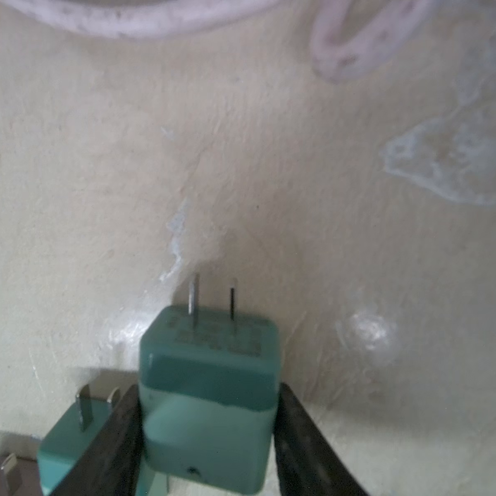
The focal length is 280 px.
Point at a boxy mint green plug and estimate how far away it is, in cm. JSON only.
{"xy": [209, 354], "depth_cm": 7.8}
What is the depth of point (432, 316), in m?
0.09
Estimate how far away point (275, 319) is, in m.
0.10
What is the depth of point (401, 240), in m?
0.08
